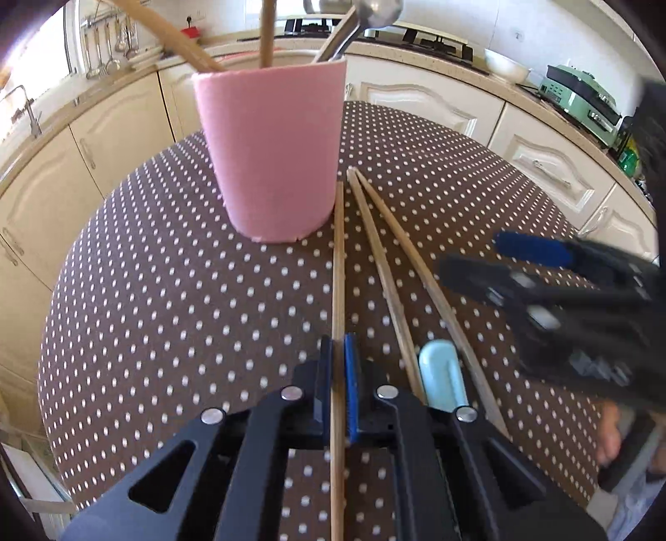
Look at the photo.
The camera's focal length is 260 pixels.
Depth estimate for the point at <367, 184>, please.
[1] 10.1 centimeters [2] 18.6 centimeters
2
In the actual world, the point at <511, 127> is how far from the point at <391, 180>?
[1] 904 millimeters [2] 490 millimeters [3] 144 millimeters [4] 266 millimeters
2
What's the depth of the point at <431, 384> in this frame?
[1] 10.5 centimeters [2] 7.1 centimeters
1
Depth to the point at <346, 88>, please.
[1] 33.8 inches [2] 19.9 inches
2
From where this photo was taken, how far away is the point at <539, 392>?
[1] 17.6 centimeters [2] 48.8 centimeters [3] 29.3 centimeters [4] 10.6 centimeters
4
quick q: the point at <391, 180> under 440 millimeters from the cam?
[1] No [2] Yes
2
